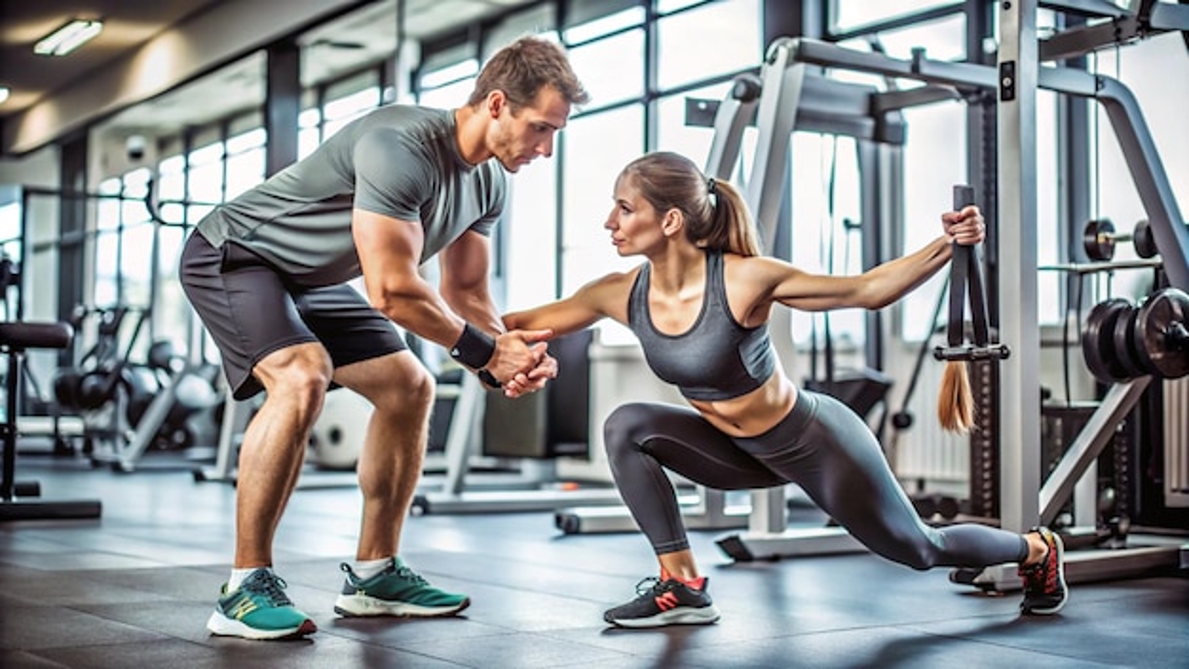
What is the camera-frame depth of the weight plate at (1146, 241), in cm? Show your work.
Opposite edges: (1138, 221), (1149, 259)
Real size across the line of sight: about 11.3 cm
Size in pixels = sqrt((1149 - 1138)^2 + (259 - 221)^2) = 40 px
Focal length: about 1390 px
Depth = focal length * real size / size in pixels = 1390 * 11.3 / 40 = 392.7 cm
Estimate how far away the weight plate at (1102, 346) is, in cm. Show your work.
Opposite edges: (1106, 299), (1108, 384)
Real size across the line of sight: about 21.9 cm
Size in pixels = sqrt((1108 - 1106)^2 + (384 - 299)^2) = 85 px
Depth = focal length * real size / size in pixels = 1390 * 21.9 / 85 = 358.1 cm
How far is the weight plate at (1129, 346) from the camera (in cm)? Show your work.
Opposite edges: (1124, 307), (1134, 378)
Real size across the line of sight: about 18.2 cm
Size in pixels = sqrt((1134 - 1124)^2 + (378 - 307)^2) = 72 px
Depth = focal length * real size / size in pixels = 1390 * 18.2 / 72 = 351.4 cm
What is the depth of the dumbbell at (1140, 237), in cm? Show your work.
Opposite edges: (1083, 241), (1153, 237)
Real size across the line of sight: about 21.0 cm
Size in pixels = sqrt((1153 - 1083)^2 + (241 - 237)^2) = 70 px
Depth = focal length * real size / size in pixels = 1390 * 21.0 / 70 = 417.0 cm
